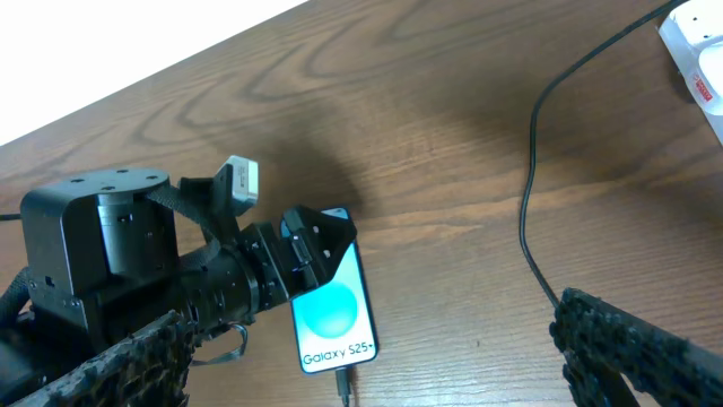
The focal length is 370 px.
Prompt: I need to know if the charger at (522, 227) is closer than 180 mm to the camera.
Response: No

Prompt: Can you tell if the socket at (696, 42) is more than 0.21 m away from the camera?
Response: Yes

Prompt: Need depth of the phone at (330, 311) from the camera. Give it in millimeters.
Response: ~376 mm

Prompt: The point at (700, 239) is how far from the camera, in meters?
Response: ~0.291 m

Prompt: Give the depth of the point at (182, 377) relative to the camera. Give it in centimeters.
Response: ~9.2 cm

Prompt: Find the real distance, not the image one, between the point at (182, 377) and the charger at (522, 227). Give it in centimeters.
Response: ~31.5 cm

